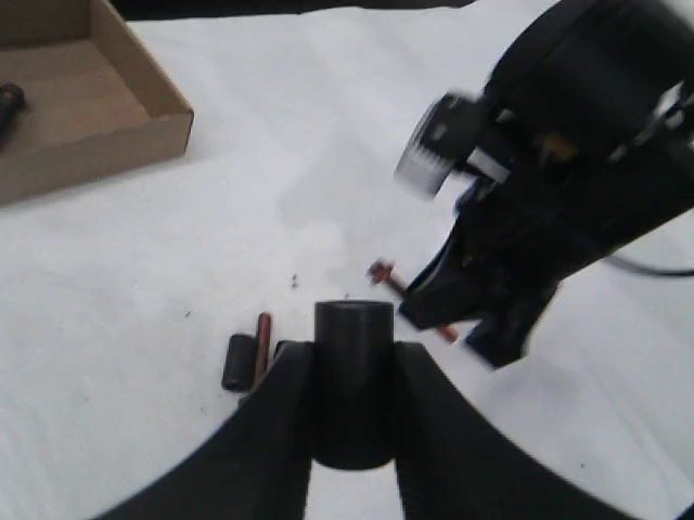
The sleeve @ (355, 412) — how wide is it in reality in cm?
Approximately 1.5 cm
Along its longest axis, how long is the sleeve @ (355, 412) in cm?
Approximately 3.2 cm
